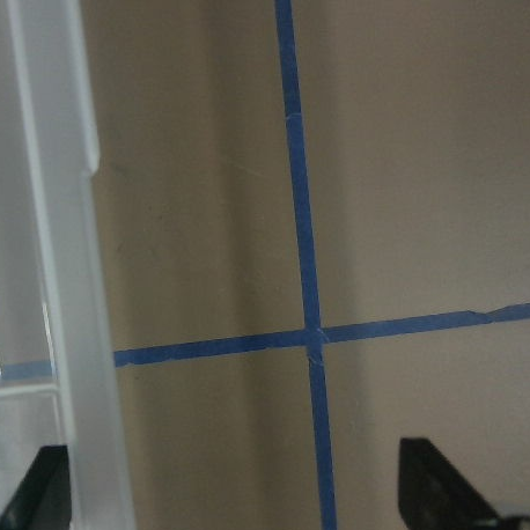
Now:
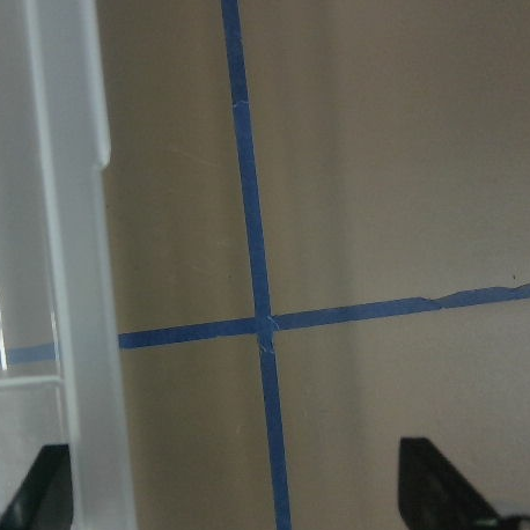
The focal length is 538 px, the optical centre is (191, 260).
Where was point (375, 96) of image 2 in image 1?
[428, 109]
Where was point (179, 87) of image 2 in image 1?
[233, 99]
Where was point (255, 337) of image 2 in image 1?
[304, 349]
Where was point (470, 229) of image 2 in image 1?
[521, 243]
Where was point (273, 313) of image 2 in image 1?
[323, 325]
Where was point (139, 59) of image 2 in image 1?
[193, 71]
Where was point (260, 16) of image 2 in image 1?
[314, 29]
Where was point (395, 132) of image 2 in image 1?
[447, 145]
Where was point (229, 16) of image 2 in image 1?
[283, 28]
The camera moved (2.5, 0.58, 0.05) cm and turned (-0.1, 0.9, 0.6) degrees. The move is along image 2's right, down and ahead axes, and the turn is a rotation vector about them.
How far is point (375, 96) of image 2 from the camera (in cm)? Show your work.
Same point in image 1: (428, 109)
Lens distortion: small
Without the rotation = (428, 109) rotated by (0.1, -0.9, -0.6) degrees = (417, 107)
Shift in x = 417 − 375 = 42 px
Pixels from centre = 417 − 191 = 226 px
Depth = (focal length × move right − pixels from centre × move ahead) / shift = (538 × 2.5 − 226 × 0.05) / 42 = (1345 − 11.3) / 42 = 1333.7 / 42 = 31.8 cm
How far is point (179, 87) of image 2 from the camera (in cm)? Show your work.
Same point in image 1: (233, 99)
Lens distortion: small
Without the rotation = (233, 99) rotated by (0.1, -0.9, -0.6) degrees = (223, 98)
Shift in x = 223 − 179 = 44 px
Pixels from centre = 223 − 191 = 32 px
Depth = (focal length × move right − pixels from centre × move ahead) / shift = (538 × 2.5 − 32 × 0.05) / 44 = (1345 − 1.6) / 44 = 1343.4 / 44 = 30.5 cm
